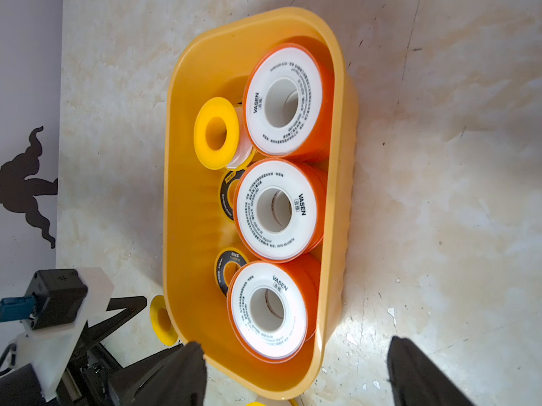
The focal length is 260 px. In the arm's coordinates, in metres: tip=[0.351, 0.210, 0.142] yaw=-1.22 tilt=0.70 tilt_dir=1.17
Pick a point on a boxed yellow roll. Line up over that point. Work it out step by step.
Boxed yellow roll: pixel (215, 134)
Going straight down, the gripper lands at: (386, 274)
Gap right in the image ≈ -0.145 m
Gap up in the image ≈ 0.111 m
Image right, in the arm's axes = (cos(yaw), sin(yaw)) = (cos(-1.22), sin(-1.22)) = (0.344, -0.939)
Image up, in the arm's axes = (-sin(yaw), cos(yaw)) = (0.939, 0.344)
Move = gap right · image right + gap up · image up = -0.145 · (0.344, -0.939) + 0.111 · (0.939, 0.344) = (0.054, 0.174) m
New position = tip + move = (0.351, 0.210) + (0.054, 0.174) = (0.405, 0.384) m
Length of the move = √(0.054² + 0.174²) = 0.182 m
Lined up to begin with (within 0.02 m)? 0.182 ≥ 0.02, so no
